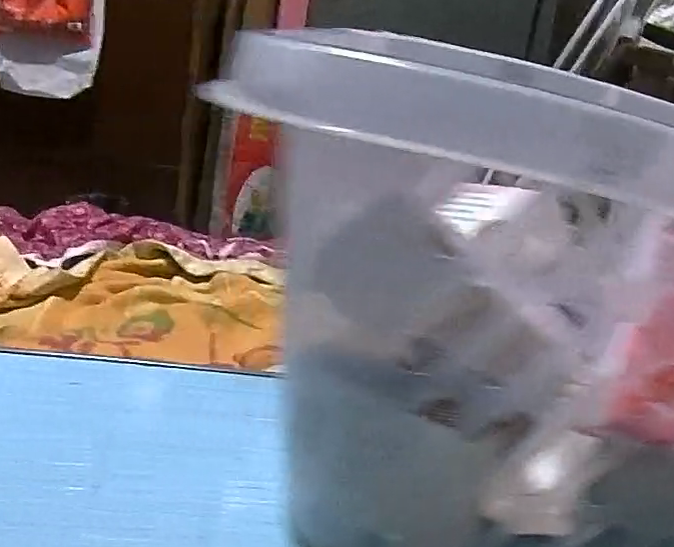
If you measured straight from pixel (75, 14) to pixel (54, 178) with a ruler, what would you get?
1: 134 millimeters 2: 1013 millimeters 3: 263 millimeters 4: 516 millimeters
=> 4
How much distance separates the camera from pixel (54, 178)?
1: 2194 millimeters 2: 3656 millimeters
=> 1
What's the depth to pixel (36, 462)?
1: 416 millimeters 2: 212 millimeters 3: 819 millimeters 4: 108 millimeters
=> 2
